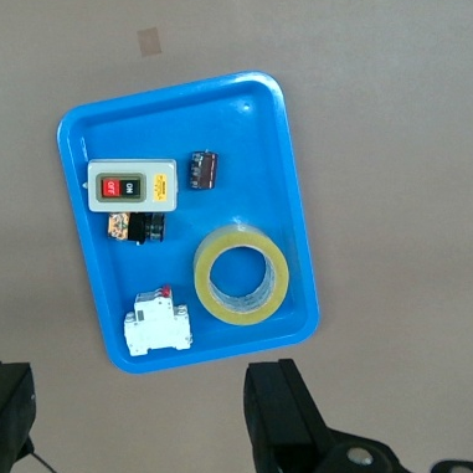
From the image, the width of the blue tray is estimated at 259 millimeters.
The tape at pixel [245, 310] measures 108 millimeters across.
